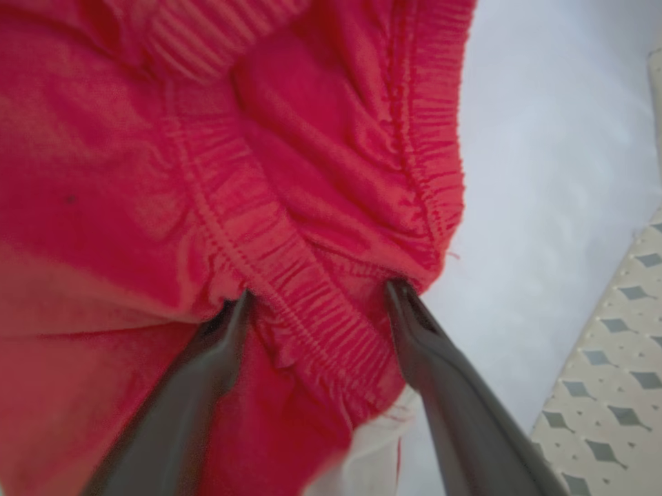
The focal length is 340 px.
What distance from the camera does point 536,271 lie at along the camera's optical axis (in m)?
0.241

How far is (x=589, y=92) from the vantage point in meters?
0.236

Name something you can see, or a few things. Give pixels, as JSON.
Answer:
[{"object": "red fabric", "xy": [145, 173]}]

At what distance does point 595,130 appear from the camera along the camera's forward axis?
0.242 meters

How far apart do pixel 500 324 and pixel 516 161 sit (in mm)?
110

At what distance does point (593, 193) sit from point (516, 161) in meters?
0.076

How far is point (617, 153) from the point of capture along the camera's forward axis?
25.1cm

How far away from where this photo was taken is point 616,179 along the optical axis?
0.254 meters

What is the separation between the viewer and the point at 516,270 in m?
0.234

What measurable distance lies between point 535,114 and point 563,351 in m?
0.176

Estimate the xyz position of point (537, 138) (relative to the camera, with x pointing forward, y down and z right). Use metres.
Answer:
(0.227, -0.072, 0.135)

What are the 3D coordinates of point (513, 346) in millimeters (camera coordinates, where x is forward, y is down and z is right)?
(242, 71, 130)

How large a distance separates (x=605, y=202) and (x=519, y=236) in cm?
8.1

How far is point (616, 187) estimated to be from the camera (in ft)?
0.835

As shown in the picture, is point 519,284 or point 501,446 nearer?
point 501,446

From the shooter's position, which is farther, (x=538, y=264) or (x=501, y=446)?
(x=538, y=264)

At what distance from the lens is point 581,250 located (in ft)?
0.825

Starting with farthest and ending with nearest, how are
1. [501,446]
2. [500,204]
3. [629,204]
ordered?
[629,204] → [500,204] → [501,446]
